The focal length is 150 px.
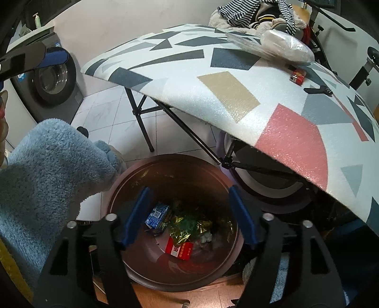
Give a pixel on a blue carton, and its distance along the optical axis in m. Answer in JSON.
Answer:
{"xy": [158, 214], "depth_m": 0.391}

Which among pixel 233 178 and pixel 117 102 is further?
pixel 117 102

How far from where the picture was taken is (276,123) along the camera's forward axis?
4.80 inches

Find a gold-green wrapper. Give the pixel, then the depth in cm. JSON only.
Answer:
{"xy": [189, 228], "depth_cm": 38.2}

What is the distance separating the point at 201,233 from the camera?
1.262 ft

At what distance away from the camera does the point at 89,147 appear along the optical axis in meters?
0.317

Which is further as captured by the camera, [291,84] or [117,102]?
[117,102]

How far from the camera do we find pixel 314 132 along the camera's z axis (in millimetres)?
113

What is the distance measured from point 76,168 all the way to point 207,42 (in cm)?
42.9

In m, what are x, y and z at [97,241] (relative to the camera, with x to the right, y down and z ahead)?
(-0.046, 0.044, 0.051)

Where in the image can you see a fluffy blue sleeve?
[47, 170]

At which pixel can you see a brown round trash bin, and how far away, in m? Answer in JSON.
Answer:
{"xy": [118, 196], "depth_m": 0.258}

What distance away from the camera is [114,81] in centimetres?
20.9

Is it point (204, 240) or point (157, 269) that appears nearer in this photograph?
point (157, 269)

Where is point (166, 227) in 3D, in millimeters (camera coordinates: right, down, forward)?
(-76, 246, 427)

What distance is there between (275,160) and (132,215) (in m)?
0.121

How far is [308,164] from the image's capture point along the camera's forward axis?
0.327ft

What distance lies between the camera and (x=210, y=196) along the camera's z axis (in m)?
0.339

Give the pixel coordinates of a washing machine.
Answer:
(49, 82)

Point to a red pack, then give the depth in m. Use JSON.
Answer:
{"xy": [179, 250], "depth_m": 0.349}

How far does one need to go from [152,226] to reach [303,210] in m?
0.504

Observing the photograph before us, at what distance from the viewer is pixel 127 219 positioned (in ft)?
0.242

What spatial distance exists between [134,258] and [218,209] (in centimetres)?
23.3
